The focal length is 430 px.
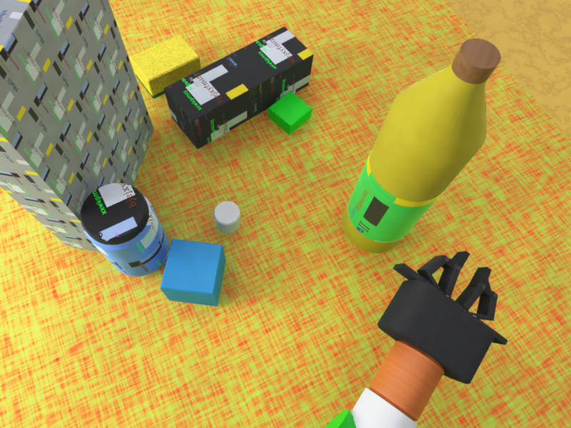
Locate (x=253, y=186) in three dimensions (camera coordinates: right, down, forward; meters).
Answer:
(-0.046, -0.039, 0.606)

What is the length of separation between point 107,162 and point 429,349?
1.320ft

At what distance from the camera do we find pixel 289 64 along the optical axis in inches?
24.37

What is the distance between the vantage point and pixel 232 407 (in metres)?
0.484

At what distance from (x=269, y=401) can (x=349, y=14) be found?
0.654 meters

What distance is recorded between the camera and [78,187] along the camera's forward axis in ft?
1.444

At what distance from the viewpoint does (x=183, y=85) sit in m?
0.590

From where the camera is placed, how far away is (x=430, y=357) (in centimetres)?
40.2

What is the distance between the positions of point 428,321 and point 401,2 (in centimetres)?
63.3

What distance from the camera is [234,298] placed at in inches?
21.12

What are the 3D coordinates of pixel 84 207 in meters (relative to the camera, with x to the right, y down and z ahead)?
(-0.210, -0.007, 0.444)

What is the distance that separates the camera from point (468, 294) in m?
0.440

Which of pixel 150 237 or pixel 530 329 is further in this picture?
pixel 530 329

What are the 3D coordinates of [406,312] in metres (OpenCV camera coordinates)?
(0.115, 0.094, 0.406)

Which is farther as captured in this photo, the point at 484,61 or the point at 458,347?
the point at 458,347

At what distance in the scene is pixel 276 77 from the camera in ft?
2.016

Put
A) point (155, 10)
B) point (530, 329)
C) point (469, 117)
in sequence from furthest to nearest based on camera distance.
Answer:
point (155, 10) → point (530, 329) → point (469, 117)

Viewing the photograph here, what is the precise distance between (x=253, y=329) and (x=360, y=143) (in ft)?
1.052

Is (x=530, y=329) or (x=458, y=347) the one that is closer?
(x=458, y=347)

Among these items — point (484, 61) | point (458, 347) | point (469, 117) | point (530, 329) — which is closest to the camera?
point (484, 61)

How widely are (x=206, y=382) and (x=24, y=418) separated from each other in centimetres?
19.8

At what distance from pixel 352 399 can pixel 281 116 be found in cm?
39.4

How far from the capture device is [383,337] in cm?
52.8
